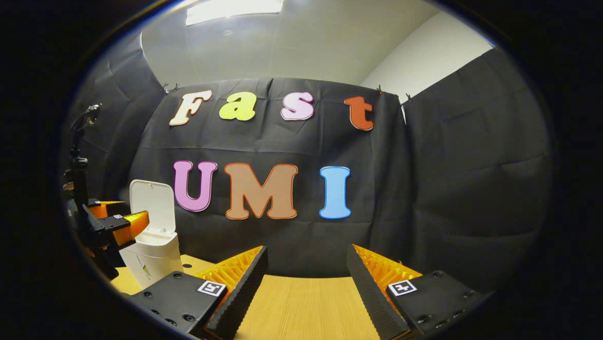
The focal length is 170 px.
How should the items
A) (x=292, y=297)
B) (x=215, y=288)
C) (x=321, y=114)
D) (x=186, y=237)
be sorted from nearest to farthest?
1. (x=215, y=288)
2. (x=292, y=297)
3. (x=186, y=237)
4. (x=321, y=114)

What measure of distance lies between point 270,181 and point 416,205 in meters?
0.854

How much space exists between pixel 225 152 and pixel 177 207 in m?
0.441

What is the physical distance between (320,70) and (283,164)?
1.861 m

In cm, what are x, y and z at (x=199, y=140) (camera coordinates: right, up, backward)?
(-57.4, 20.4, -81.8)

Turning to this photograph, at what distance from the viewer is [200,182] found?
2.535 ft

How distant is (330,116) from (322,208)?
0.600 meters

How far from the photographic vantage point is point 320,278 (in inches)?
26.66

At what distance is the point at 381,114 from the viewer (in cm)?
102.3

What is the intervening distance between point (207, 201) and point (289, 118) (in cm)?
68.2

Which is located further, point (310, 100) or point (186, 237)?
point (310, 100)

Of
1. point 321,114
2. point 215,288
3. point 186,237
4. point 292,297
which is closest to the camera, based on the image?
point 215,288

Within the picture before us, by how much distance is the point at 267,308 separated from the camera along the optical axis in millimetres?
380

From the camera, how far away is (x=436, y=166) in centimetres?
76.2

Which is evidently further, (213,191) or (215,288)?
(213,191)

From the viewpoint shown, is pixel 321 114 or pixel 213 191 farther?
pixel 321 114

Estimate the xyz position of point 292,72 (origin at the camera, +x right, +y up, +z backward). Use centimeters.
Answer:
(-12.0, 147.6, -189.2)

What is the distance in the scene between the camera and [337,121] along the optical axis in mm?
949

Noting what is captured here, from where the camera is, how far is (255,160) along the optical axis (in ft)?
2.715

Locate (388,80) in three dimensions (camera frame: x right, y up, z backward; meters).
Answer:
(0.980, 1.204, -1.507)

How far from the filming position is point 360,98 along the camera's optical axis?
1.068 metres

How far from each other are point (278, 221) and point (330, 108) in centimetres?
80.6

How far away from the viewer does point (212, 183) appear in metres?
0.783
